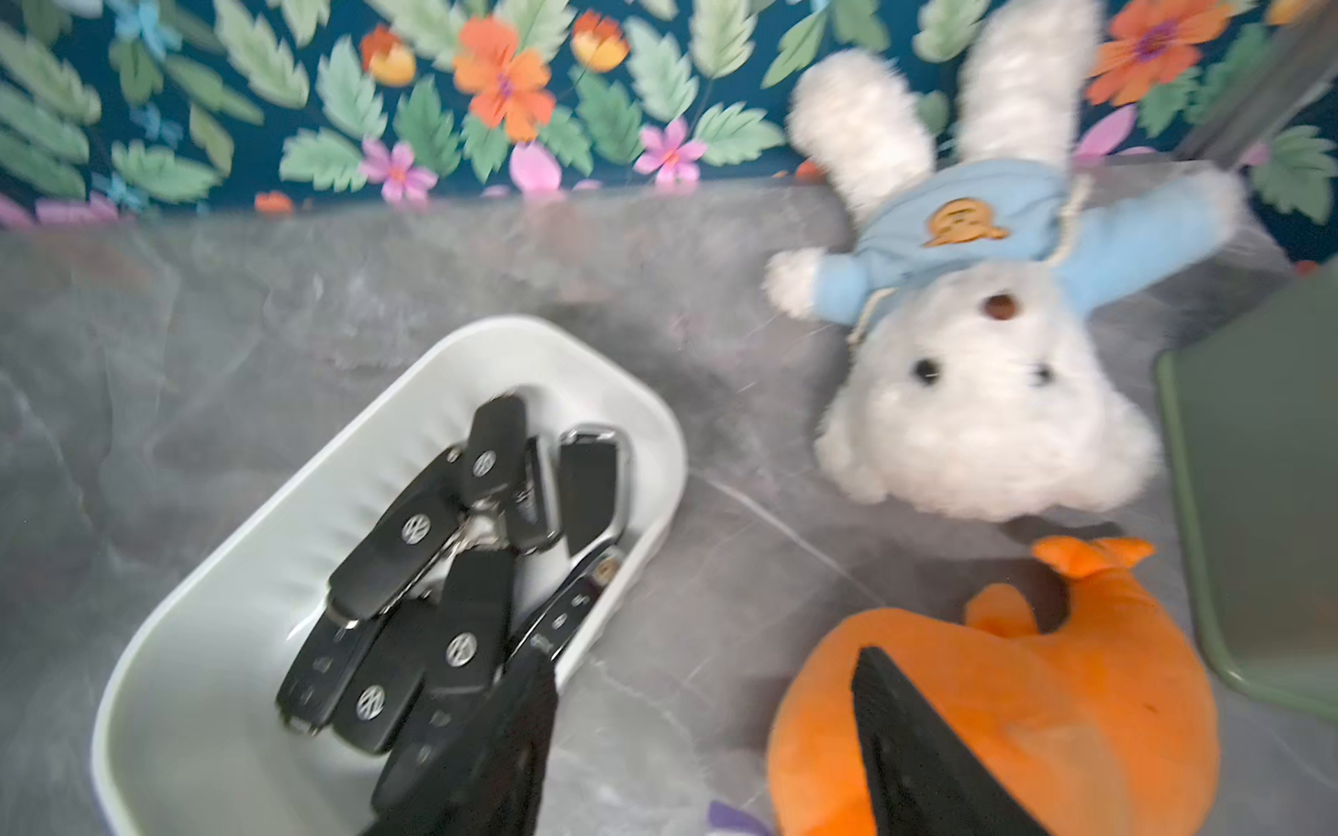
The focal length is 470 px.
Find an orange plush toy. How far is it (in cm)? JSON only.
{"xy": [1014, 695], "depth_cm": 16.3}
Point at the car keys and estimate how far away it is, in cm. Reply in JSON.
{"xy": [472, 602], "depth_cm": 24.0}
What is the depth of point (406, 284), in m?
0.369
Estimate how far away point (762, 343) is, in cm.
32.9
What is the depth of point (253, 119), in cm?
38.1
